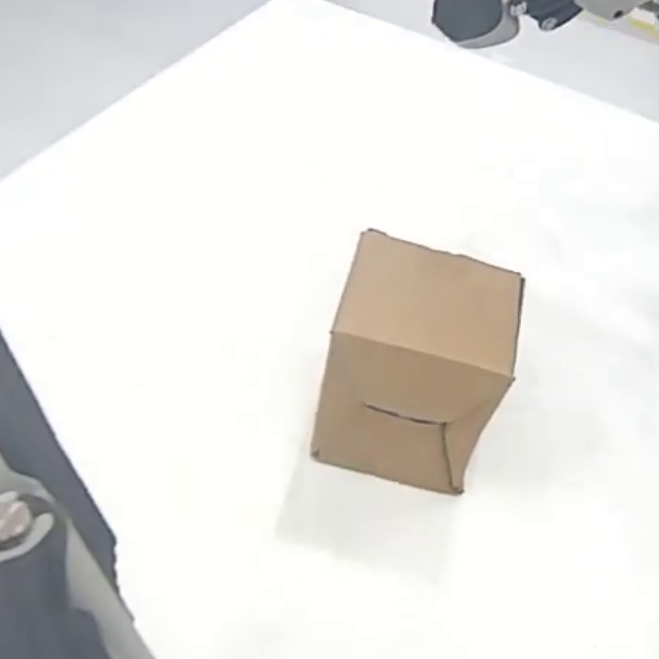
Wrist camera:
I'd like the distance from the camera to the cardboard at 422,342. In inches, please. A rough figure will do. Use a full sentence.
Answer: The distance between the lens and the cardboard at 422,342 is 11 inches.
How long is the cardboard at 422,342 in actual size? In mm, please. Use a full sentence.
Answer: The object referred to as the cardboard at 422,342 is roughly 110 millimetres long.
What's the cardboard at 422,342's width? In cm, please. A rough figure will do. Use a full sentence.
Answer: The cardboard at 422,342 is roughly 8 centimetres across.
